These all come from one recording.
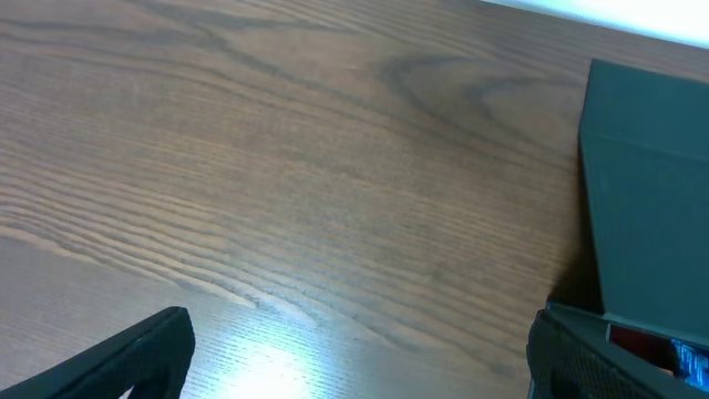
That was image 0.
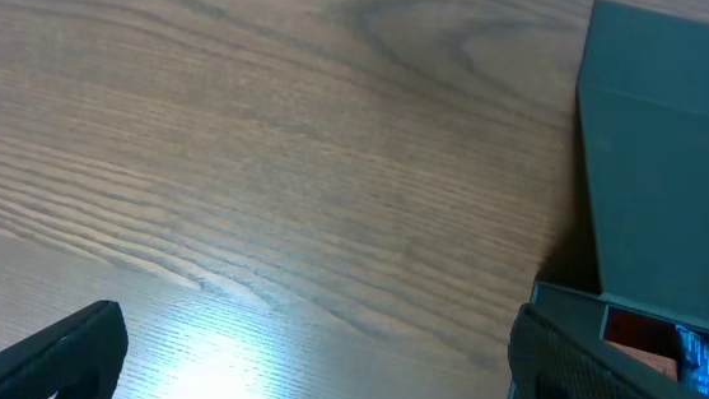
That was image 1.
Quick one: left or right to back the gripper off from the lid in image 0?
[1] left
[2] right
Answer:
[1]
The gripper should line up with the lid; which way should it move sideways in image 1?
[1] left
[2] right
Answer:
[2]
